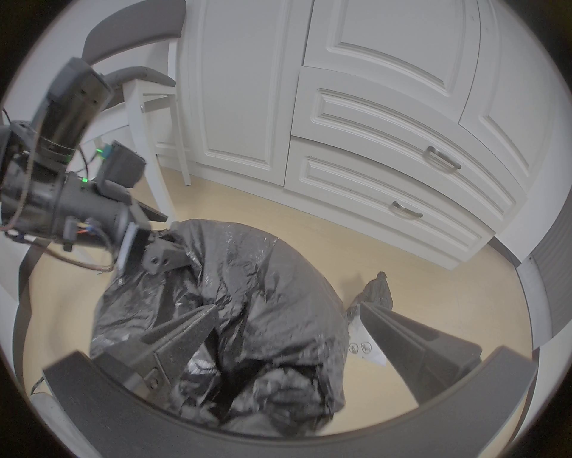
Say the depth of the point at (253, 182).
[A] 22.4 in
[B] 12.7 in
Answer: [A]
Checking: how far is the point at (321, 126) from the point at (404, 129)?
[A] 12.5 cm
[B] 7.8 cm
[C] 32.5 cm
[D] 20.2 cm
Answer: [D]
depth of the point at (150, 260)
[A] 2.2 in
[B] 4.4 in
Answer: [B]
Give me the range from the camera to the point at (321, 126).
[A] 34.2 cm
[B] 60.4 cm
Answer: [A]
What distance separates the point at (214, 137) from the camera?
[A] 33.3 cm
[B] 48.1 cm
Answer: [B]
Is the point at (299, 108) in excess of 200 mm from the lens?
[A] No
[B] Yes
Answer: [B]
